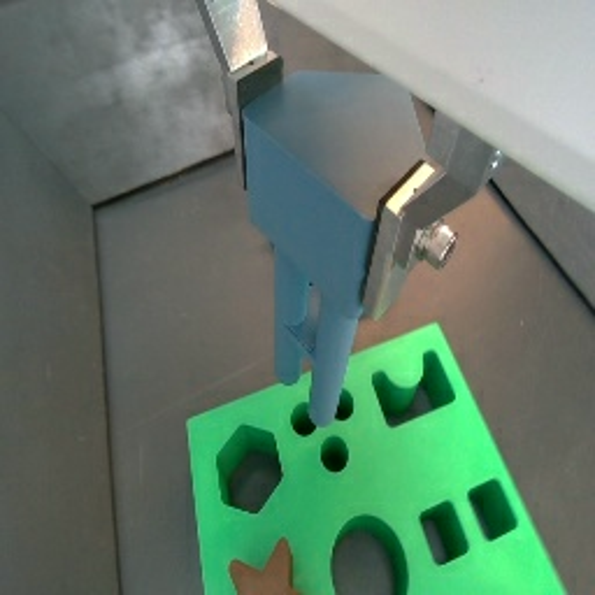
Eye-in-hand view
Quick one: depth of the spot at pixel (x=119, y=180)? Roughly is fine.

19 in

Quick one: depth of the spot at pixel (x=73, y=340)? Roughly is fine.

14 in

Quick one: depth of the spot at pixel (x=194, y=52)? Roughly is fine.

19 in

Quick one: depth of the spot at pixel (x=442, y=280)? Roughly is fine.

16 in

Quick one: depth of the spot at pixel (x=36, y=284)? Roughly is fine.

14 in

Quick one: depth of the spot at pixel (x=33, y=161)? Roughly is fine.

17 in

What's the range from the camera to the spot at pixel (x=154, y=242)? Roughly is fine.

18 in

How far do you reckon the spot at pixel (x=119, y=180) is from the spot at pixel (x=194, y=52)? Roughly is fine.

6 in

